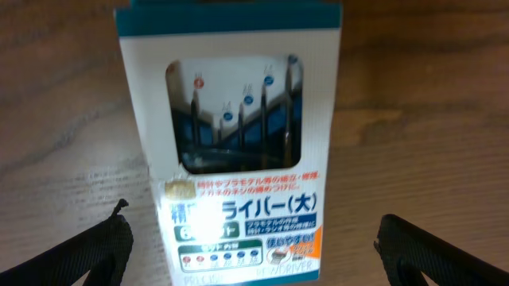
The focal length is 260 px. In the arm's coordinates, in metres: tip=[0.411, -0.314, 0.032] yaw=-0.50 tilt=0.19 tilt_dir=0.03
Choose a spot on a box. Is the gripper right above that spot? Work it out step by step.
Box: pixel (273, 52)
Spot straight below the gripper: (245, 210)
Offset right in the picture ≈ 0.010 m
Offset up in the picture ≈ 0.063 m
Picture right, in the arm's axes = (cos(yaw), sin(yaw)) = (cos(-0.50), sin(-0.50)) = (0.878, -0.479)
Picture up, in the arm's axes = (-sin(yaw), cos(yaw)) = (0.479, 0.878)
Move = offset right · picture right + offset up · picture up = 0.010 · (0.878, -0.479) + 0.063 · (0.479, 0.878) = (0.039, 0.051) m
Goal = tip + move = (0.411, -0.314) + (0.039, 0.051) = (0.450, -0.263) m
Distance to move = √(0.039² + 0.051²) = 0.064 m
Lined up (within 0.02 m)? 0.064 ≥ 0.02, so no
